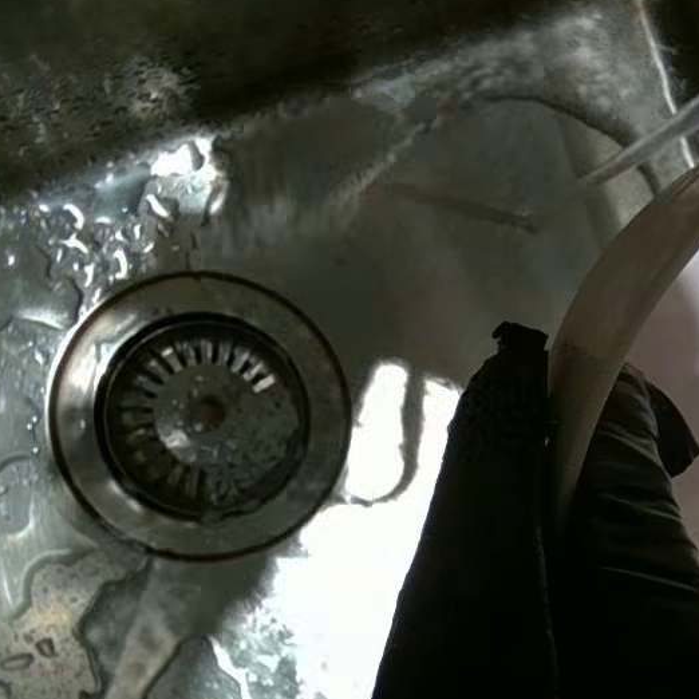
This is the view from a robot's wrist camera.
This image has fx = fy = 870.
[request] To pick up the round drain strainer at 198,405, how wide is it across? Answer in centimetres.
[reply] 11.3 centimetres
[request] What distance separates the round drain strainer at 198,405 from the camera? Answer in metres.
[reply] 0.342 metres
